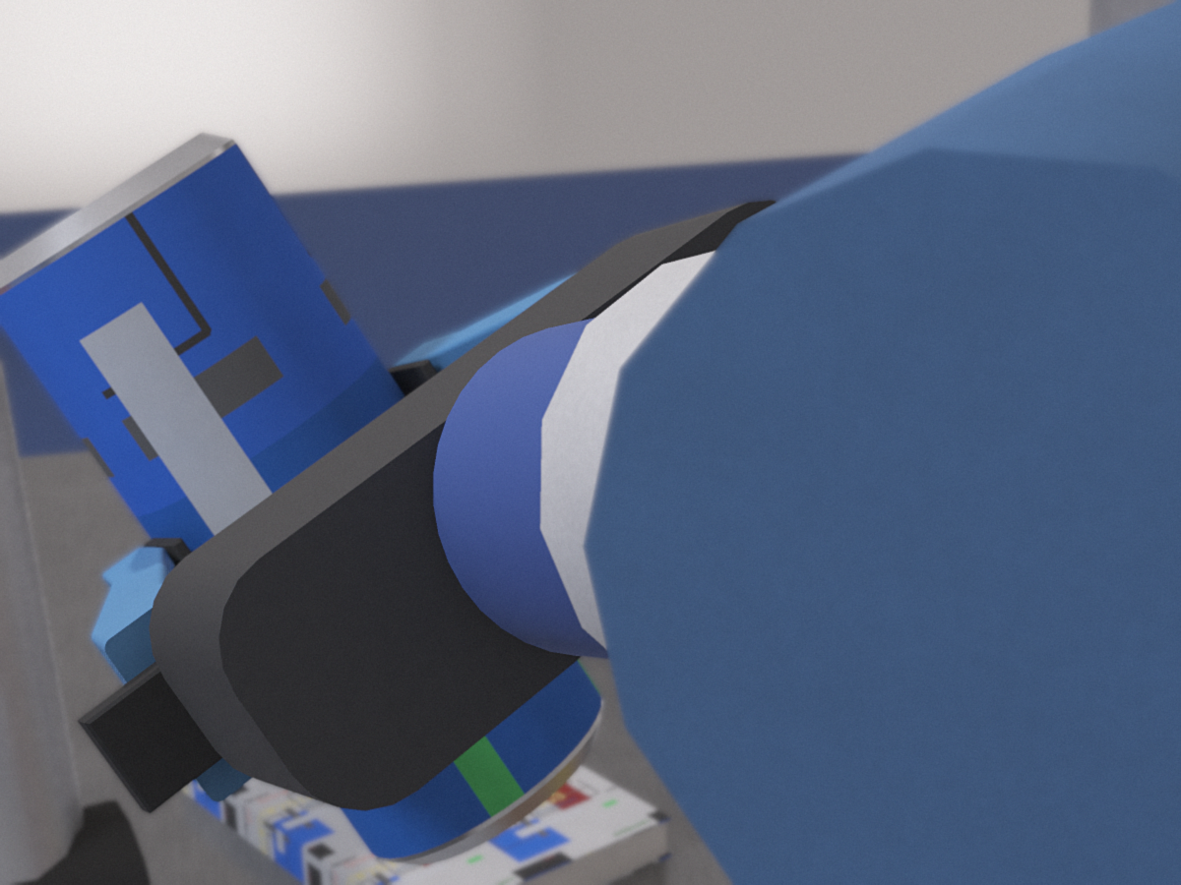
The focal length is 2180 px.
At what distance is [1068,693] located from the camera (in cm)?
15.6

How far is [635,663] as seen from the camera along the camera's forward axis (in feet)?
0.568

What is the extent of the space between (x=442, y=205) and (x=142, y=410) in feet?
15.255

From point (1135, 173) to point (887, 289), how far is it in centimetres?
1.9

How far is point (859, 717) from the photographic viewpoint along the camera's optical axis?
0.165 metres

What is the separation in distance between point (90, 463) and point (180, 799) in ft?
1.669

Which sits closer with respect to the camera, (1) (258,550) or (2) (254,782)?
(1) (258,550)

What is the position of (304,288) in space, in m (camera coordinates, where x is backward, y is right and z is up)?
(-0.384, -0.050, 0.027)

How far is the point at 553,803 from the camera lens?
100.1cm

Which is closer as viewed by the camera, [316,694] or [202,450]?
[316,694]

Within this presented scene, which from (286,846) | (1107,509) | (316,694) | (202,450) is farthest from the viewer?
(286,846)

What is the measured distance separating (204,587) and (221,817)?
77.6cm

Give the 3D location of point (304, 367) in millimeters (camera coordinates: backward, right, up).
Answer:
(-378, -50, 13)

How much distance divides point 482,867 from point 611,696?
21.4cm

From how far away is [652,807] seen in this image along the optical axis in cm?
99.5

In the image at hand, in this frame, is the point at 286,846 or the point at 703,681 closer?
the point at 703,681

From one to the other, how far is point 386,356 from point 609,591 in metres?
3.737

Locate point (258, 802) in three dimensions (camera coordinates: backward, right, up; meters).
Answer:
(-1.010, -0.154, -0.167)

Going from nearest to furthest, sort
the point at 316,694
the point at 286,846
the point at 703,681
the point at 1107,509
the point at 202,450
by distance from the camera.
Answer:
1. the point at 1107,509
2. the point at 703,681
3. the point at 316,694
4. the point at 202,450
5. the point at 286,846

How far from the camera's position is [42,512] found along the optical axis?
142.8 centimetres

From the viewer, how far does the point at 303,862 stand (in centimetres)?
97.5

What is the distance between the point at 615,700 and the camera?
3.754 ft

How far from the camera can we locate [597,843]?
0.967 meters
